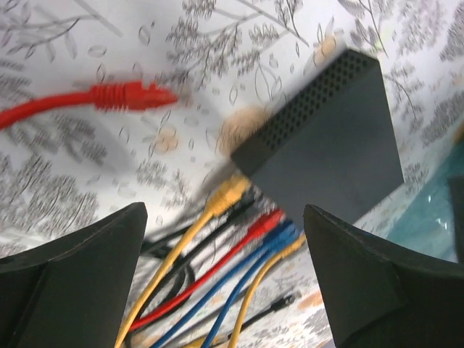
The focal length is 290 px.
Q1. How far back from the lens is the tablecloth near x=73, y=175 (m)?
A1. 0.147

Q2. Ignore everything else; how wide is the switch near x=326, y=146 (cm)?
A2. 9.7

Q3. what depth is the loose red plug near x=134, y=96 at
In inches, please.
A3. 4.8

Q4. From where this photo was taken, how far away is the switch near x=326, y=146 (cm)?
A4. 18.1

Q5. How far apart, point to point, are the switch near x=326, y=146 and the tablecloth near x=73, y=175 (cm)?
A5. 14.9

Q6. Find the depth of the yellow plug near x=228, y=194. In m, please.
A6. 0.183

